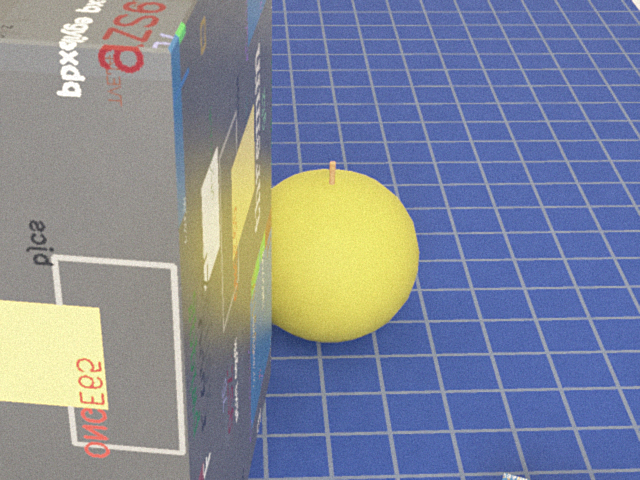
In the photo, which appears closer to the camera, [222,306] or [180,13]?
[180,13]

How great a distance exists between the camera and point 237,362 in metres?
0.418

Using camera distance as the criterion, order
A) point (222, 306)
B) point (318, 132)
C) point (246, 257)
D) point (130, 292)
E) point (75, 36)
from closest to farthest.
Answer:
point (75, 36) < point (130, 292) < point (222, 306) < point (246, 257) < point (318, 132)

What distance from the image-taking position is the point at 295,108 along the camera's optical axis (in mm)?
752

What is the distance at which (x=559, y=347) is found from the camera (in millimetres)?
551

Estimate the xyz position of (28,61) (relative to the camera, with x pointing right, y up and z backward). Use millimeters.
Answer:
(-66, 40, -274)

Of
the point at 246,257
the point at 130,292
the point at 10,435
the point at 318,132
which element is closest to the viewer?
the point at 130,292

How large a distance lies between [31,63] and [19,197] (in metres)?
0.036

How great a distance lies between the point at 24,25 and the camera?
0.279 m

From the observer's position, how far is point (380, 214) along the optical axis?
0.516 metres

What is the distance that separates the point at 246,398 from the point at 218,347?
0.082 m

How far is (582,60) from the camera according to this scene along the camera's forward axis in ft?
2.706

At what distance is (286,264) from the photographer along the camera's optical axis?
0.509 m

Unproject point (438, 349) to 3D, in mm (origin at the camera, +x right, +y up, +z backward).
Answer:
(53, -49, -547)

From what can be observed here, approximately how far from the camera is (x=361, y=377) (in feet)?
1.736

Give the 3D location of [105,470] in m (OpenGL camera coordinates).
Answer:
(-0.060, -0.064, -0.338)

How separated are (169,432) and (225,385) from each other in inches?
2.57

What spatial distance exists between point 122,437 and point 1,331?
44 mm

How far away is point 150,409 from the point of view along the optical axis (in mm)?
325

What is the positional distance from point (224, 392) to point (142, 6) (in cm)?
14.6

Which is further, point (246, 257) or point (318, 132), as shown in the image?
point (318, 132)

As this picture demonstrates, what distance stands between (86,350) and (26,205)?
0.145 ft
